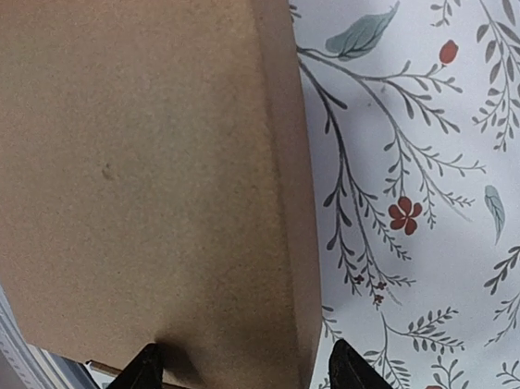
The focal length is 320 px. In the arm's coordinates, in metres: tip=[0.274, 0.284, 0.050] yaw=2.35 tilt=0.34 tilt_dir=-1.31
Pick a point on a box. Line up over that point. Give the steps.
Box: pixel (130, 105)
Going straight down, the gripper lands at: (245, 358)
Error right in the image ~ -0.024 m
Error up in the image ~ 0.078 m
Image right, in the arm's axes = (cos(yaw), sin(yaw)) = (cos(2.35), sin(2.35)) = (-0.703, 0.711)
Image up, in the arm's axes = (-sin(yaw), cos(yaw)) = (-0.711, -0.703)
Move = error right * image right + error up * image up = -0.024 * (-0.703, 0.711) + 0.078 * (-0.711, -0.703) = (-0.039, -0.072) m
Goal = tip + move = (0.274, 0.284) + (-0.039, -0.072) = (0.235, 0.212) m
Length of the move = sqrt((-0.039)**2 + (-0.072)**2) = 0.082 m
Lined up to begin with (within 0.02 m)? 0.082 >= 0.02, so no
